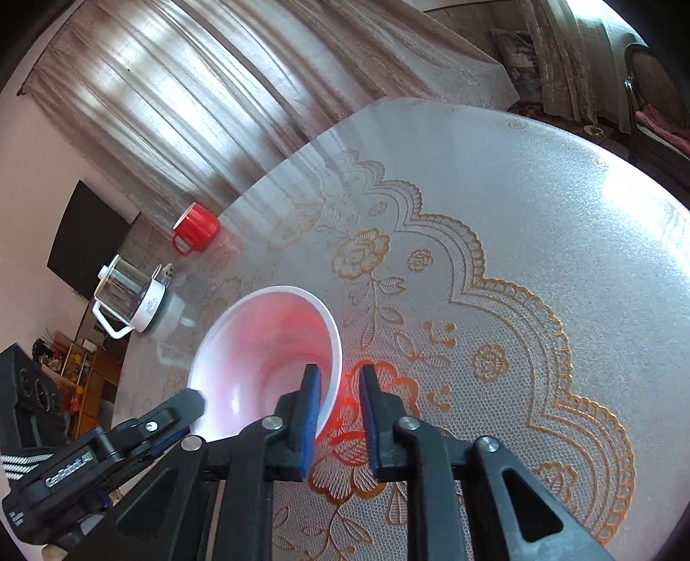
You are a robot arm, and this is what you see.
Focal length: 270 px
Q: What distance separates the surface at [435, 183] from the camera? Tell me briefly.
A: About 8.9 inches from the camera.
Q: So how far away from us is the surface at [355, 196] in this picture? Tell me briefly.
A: About 11.4 inches.
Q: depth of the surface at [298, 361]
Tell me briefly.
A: 7.2 inches.
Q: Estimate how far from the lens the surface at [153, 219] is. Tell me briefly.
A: Depth: 56.5 inches.
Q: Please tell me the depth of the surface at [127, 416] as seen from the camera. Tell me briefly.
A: The surface at [127, 416] sits about 14.3 inches away.
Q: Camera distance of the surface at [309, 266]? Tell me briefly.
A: Around 10.3 inches.
